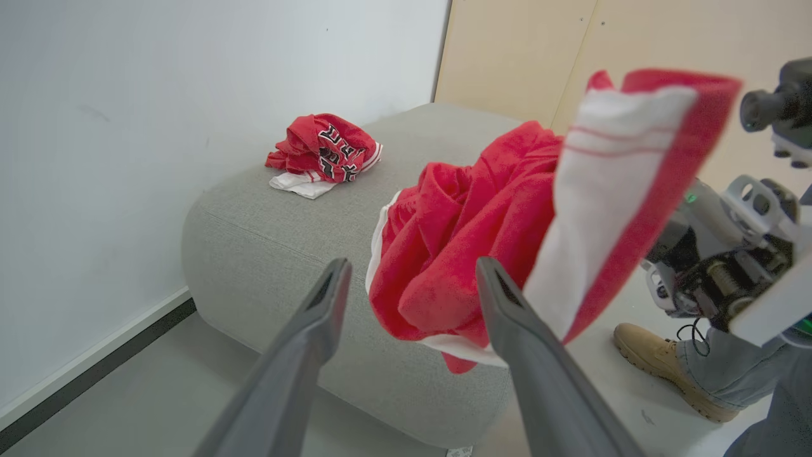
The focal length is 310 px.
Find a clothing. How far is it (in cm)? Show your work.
Pixel: (328, 151)
Edges: (297, 193), (349, 122)
Size in the image = √((349 - 297)² + (193 - 122)²) = 88 px
Physical size ≈ 13.5 cm
Distance = focal length · physical size / size in the image = 310 · 13.5 / 88 = 47.6 cm
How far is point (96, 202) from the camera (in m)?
0.448
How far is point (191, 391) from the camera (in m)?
0.544
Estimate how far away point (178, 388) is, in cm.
54.5
